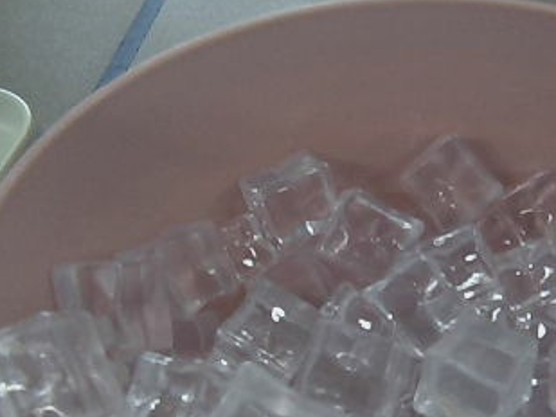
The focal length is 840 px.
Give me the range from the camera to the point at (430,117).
Somewhere near 26.0 cm.
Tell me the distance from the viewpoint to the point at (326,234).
Maybe 24.5 cm.
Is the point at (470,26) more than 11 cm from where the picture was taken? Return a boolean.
True
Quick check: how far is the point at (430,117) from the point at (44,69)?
They're about 22.7 cm apart.
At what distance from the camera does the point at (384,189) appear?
I'd estimate 26.6 cm.
